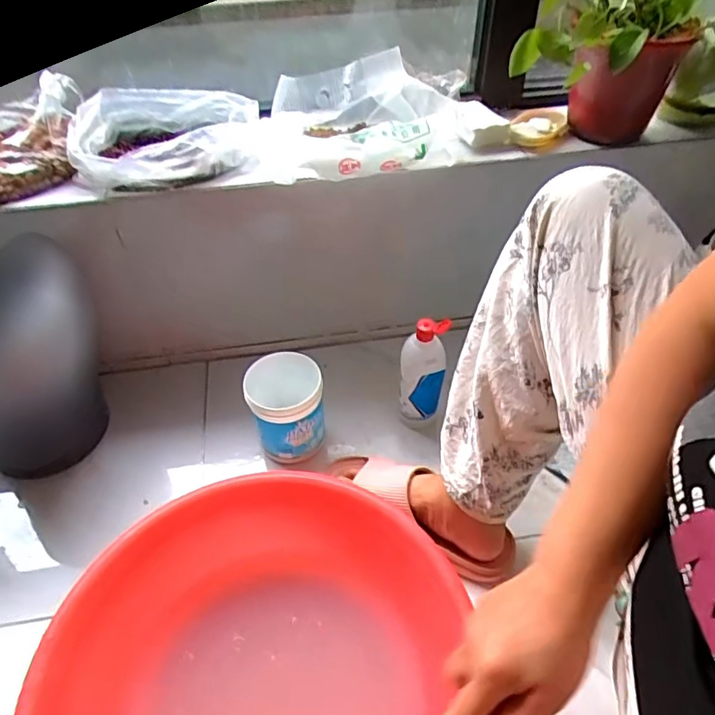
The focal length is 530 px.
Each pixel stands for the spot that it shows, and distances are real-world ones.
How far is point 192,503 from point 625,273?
1.620 ft

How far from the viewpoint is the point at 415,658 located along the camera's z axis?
57.0 centimetres

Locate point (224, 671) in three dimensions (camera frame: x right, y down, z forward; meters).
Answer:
(-0.145, 0.342, 0.581)

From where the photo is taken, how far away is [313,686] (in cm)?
59.2

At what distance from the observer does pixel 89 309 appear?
0.86m

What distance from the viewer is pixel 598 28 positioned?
65.2cm

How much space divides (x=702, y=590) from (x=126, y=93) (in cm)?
89.3

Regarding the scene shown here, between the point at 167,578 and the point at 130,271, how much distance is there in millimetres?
474

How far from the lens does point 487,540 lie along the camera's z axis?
66.7 centimetres

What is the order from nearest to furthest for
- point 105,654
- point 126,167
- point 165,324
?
point 105,654, point 126,167, point 165,324

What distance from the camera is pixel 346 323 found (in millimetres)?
1034

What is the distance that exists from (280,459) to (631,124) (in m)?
0.73

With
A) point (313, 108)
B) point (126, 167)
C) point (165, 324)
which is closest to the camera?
point (126, 167)

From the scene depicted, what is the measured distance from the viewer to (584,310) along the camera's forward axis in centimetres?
44.6

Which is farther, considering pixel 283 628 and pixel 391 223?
pixel 391 223

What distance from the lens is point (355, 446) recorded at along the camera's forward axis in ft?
2.70

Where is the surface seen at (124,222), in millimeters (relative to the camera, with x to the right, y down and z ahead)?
(-330, -191, 755)

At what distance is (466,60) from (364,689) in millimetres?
916

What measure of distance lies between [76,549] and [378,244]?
2.818 feet

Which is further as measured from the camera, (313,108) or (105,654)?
(313,108)

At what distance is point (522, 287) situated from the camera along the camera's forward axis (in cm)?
50.8

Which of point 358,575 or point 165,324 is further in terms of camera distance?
point 165,324

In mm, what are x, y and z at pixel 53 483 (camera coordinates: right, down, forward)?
(-579, 239, 1018)
